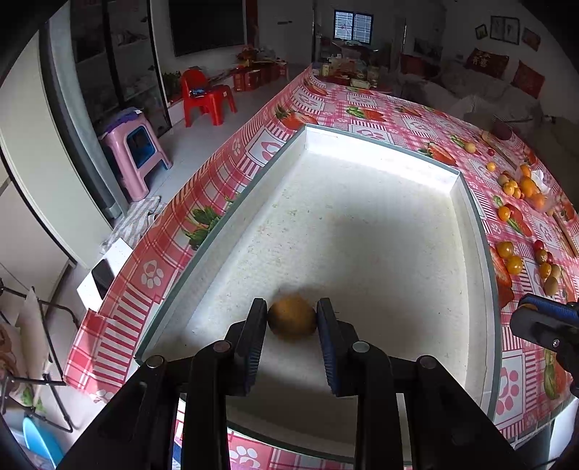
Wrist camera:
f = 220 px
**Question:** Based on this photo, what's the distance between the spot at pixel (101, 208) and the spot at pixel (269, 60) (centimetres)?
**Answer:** 339cm

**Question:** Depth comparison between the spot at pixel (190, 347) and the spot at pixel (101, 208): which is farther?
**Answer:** the spot at pixel (101, 208)

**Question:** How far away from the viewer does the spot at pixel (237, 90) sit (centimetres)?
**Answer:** 240cm

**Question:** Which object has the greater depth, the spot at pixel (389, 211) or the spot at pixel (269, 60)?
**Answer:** the spot at pixel (269, 60)

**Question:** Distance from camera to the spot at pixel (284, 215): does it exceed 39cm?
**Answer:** no

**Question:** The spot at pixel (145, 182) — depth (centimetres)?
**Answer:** 115cm

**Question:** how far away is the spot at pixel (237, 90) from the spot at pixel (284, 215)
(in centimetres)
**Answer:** 311cm

